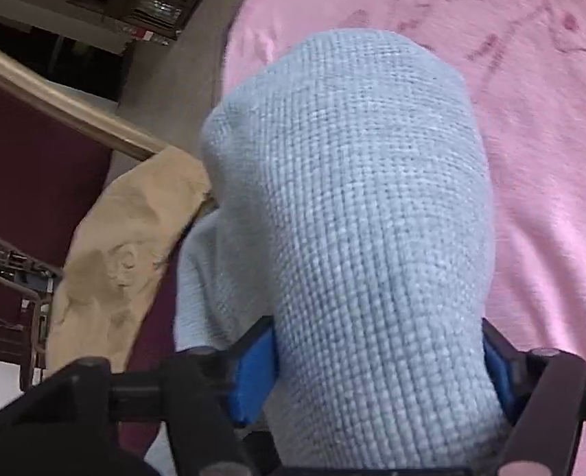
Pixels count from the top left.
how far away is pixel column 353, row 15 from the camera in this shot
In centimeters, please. 33.0 cm
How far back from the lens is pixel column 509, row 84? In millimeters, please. 206 mm
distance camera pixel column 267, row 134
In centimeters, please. 14.7 cm
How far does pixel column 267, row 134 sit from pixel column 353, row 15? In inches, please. 8.9 in
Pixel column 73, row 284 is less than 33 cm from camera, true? No
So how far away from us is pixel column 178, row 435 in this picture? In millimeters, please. 70 mm
